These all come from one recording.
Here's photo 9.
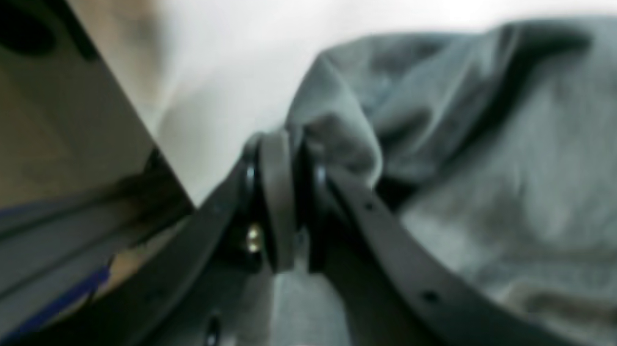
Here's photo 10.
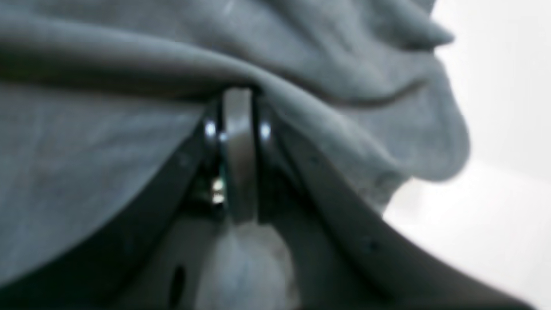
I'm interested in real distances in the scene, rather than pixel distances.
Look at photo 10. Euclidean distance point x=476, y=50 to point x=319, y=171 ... 0.113m
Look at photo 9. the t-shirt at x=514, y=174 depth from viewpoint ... 0.160m
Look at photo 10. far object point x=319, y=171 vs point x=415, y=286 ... point x=319, y=171
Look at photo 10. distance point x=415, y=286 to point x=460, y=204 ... 0.125m
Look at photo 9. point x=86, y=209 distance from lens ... 0.252m
